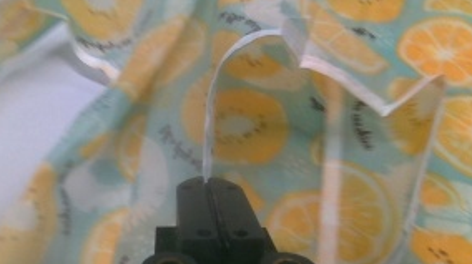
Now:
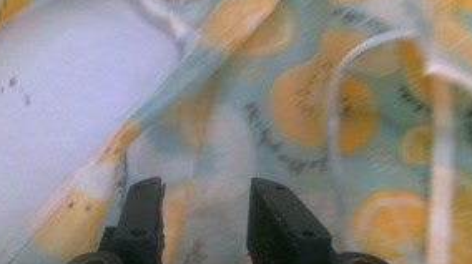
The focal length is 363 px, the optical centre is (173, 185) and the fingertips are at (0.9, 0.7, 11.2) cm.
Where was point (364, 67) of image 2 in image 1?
[274, 84]
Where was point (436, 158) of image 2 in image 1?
[327, 154]
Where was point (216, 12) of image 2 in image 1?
[138, 51]
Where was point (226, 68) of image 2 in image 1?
[150, 107]
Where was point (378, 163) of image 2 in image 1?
[289, 169]
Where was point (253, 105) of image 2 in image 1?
[166, 127]
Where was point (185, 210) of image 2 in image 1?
[121, 231]
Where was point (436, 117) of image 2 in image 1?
[328, 116]
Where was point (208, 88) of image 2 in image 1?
[139, 125]
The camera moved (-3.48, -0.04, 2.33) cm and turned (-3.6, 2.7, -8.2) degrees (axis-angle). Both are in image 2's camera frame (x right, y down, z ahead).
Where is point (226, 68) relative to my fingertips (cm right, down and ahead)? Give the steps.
Same point in image 1: (150, 107)
Lens distortion: small
Corrected for the turn = (150, 107) rotated by (3.6, -2.7, 8.2) degrees = (146, 79)
Shift in x = 146 - 226 = -80 px
Pixels from centre = 146 - 173 = -27 px
Depth = (focal length * move right - pixels from centre * move ahead) / shift = (363 * (-3.48) - (-27) * 2.33) / (-80) = (-1263.24 - (-62.91)) / (-80) = -1200.33 / (-80) = 15.0 cm
Right of the camera = (x - centre x) * depth / focal length = (226 - 173) * 15.0 / 363 = 2.2 cm
Down from the camera = (y - centre y) * depth / focal length = (68 - 185) * 15.0 / 363 = -4.8 cm
From the fingertips = (right, down, depth) - fingertips = (2.2, -4.8, 15.0) - (0.9, 0.7, 11.2) = (1.3, -5.5, 3.8) cm
Would closing now pinch that exact spot? no
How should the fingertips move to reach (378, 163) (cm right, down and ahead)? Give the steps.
Same point in image 1: (289, 169)
Lens distortion: small
Corrected for the turn = (289, 169) rotated by (3.6, -2.7, 8.2) degrees = (274, 162)
Shift in x = 274 - 378 = -104 px
Pixels from centre = 274 - 173 = 101 px
Depth = (focal length * move right - pixels from centre * move ahead) / shift = (363 * (-3.48) - 101 * 2.33) / (-104) = (-1263.24 - 235.33) / (-104) = -1498.57 / (-104) = 14.4 cm
Right of the camera = (x - centre x) * depth / focal length = (378 - 173) * 14.4 / 363 = 8.1 cm
Down from the camera = (y - centre y) * depth / focal length = (163 - 185) * 14.4 / 363 = -0.9 cm
From the fingertips = (right, down, depth) - fingertips = (8.1, -0.9, 14.4) - (0.9, 0.7, 11.2) = (7.2, -1.6, 3.2) cm
Would closing now pinch that exact spot? no
